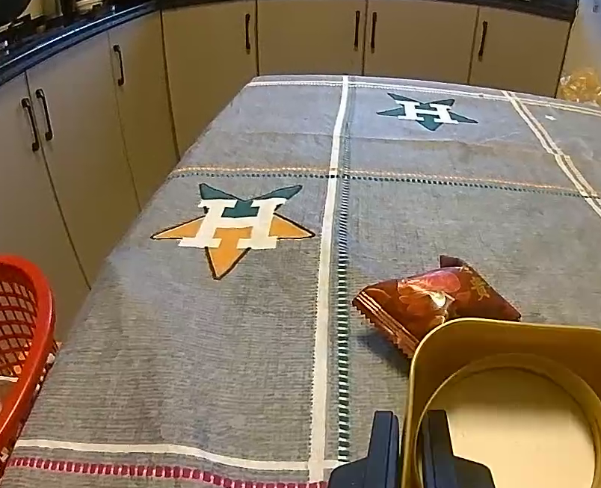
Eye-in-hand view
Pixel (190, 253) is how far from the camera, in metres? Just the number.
0.271

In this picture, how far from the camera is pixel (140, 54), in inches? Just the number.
54.3

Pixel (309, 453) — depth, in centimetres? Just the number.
16.3

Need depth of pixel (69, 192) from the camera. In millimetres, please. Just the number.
1094

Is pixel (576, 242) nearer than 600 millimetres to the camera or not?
Yep.

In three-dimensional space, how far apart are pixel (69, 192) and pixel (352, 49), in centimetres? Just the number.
98.5

